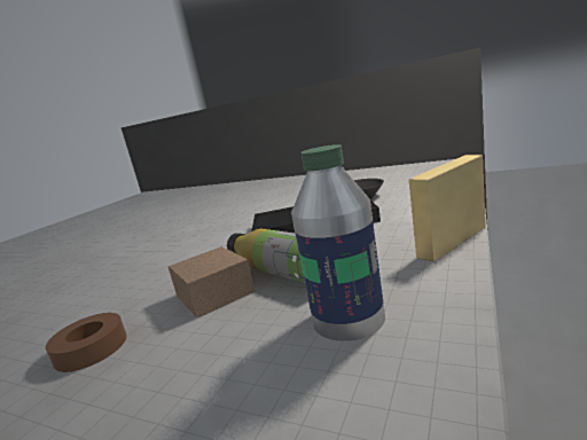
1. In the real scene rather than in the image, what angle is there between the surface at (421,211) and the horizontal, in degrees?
about 90°
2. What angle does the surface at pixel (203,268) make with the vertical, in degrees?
about 90°
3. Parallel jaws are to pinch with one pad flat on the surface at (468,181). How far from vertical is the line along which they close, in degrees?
about 90°
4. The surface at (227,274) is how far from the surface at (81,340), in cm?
about 13.7 cm
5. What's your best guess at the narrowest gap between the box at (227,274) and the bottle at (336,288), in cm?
about 8.8 cm
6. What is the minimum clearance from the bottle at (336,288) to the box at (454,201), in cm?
about 9.6 cm
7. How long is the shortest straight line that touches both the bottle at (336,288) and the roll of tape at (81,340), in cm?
about 17.7 cm
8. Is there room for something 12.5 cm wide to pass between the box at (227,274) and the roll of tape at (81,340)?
no
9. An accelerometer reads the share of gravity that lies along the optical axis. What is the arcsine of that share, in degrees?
about 16°
